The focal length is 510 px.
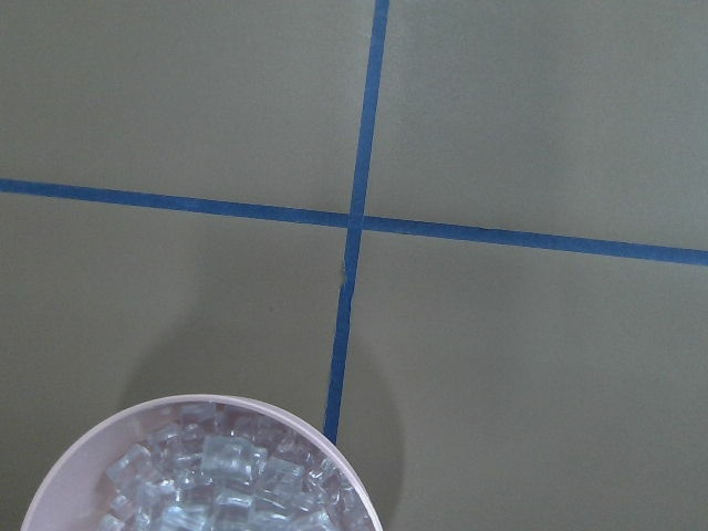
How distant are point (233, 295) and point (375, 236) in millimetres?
110

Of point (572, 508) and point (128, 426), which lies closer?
point (128, 426)

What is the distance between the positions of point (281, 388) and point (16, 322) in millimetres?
205

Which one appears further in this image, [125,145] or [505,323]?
[125,145]

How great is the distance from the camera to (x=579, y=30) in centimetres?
36.1

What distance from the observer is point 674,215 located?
34.8 cm

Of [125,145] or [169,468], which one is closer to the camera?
[169,468]

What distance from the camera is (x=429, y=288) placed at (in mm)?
357

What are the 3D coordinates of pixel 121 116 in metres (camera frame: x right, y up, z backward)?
(-0.175, 0.110, -0.381)

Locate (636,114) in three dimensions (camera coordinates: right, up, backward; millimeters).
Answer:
(195, 104, -354)

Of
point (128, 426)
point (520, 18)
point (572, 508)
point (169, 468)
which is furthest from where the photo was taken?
point (520, 18)

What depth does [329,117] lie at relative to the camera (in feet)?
1.213

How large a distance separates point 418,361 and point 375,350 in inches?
1.21

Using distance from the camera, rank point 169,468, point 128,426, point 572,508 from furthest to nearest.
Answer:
point 572,508 > point 169,468 > point 128,426

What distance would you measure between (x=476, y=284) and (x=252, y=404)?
0.176m

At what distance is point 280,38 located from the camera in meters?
0.376

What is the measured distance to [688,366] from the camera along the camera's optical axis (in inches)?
13.47

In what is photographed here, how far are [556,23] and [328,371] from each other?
0.965ft

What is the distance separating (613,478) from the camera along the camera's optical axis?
342 mm

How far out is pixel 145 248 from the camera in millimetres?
374

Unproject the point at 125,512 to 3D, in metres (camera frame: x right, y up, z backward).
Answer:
(-0.141, -0.153, -0.312)

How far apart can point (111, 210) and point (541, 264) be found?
1.024 ft

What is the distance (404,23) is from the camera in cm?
37.0
